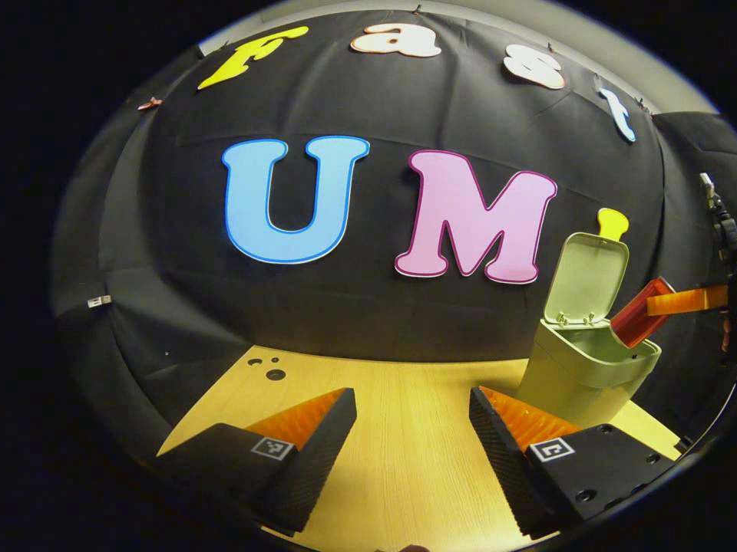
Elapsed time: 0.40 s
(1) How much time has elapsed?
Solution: 0.40 s
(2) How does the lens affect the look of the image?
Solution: It is a wide fisheye view with curved lines and dark corners.
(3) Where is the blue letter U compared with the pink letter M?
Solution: To the left of it
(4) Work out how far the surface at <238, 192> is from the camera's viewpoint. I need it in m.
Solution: 0.459 metres
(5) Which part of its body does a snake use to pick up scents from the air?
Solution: A snake picks up scents by flicking its tongue.
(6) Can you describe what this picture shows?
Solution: A fisheye view from a gripper shows a wooden table with an open green bin, a red object held at the bin's opening, and large colourful letters on a black cloth backdrop.
